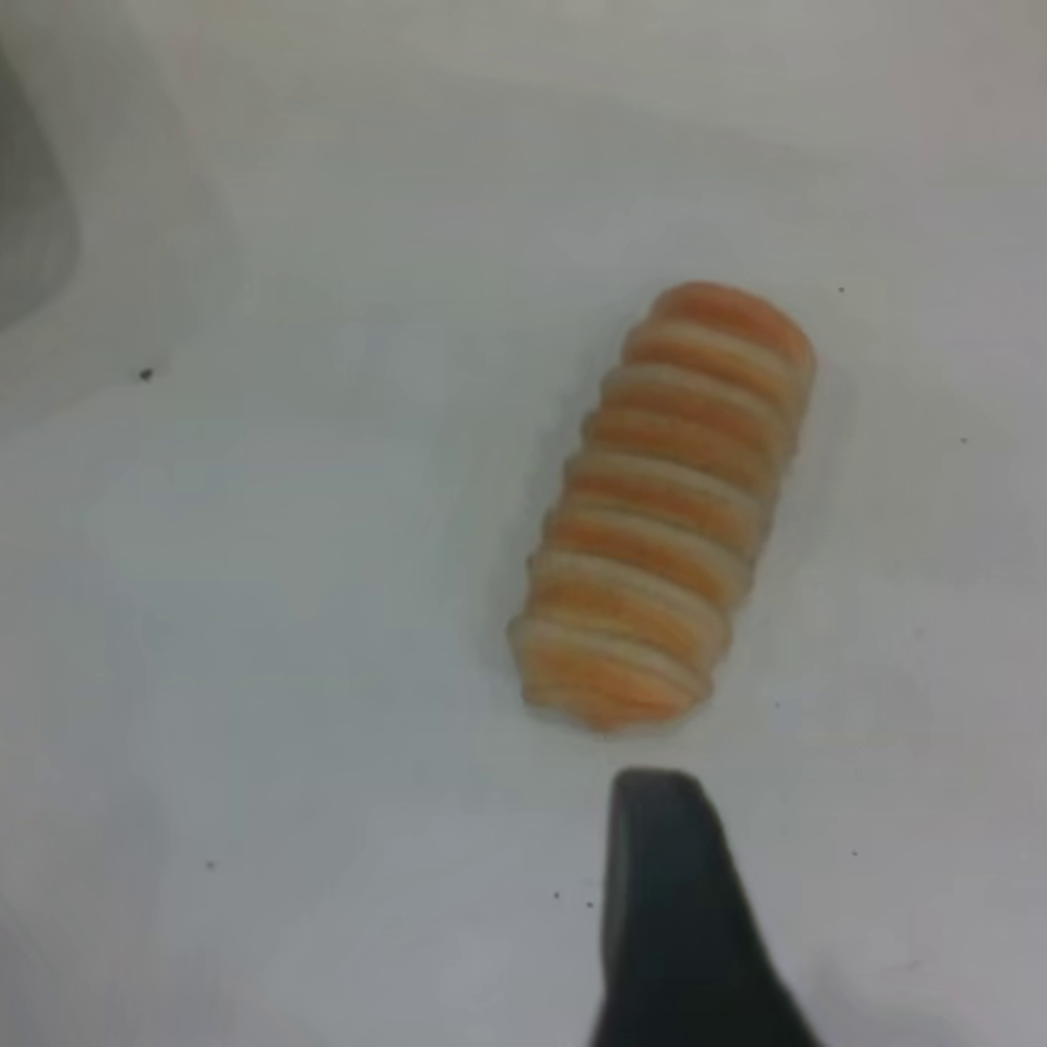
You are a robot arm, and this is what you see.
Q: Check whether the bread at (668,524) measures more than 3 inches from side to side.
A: no
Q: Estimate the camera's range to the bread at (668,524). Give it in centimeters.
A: about 38.9 centimeters
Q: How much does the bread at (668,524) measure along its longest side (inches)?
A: about 5.6 inches
